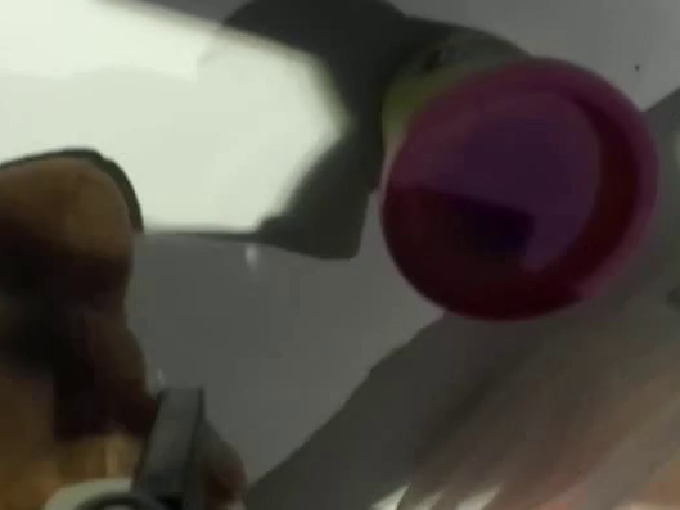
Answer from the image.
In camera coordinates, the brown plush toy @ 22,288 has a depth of 19.9 cm.
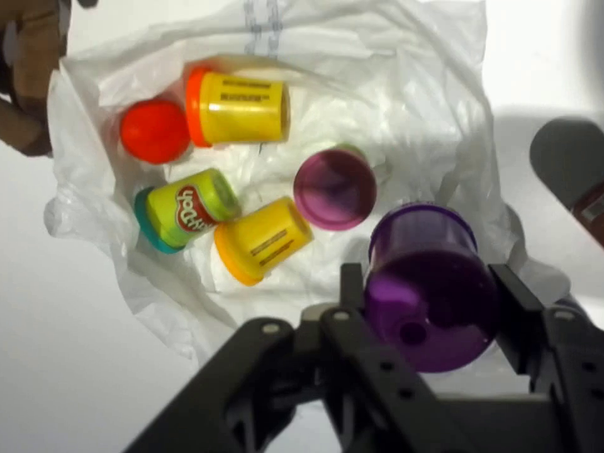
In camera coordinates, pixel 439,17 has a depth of 23.5 cm.
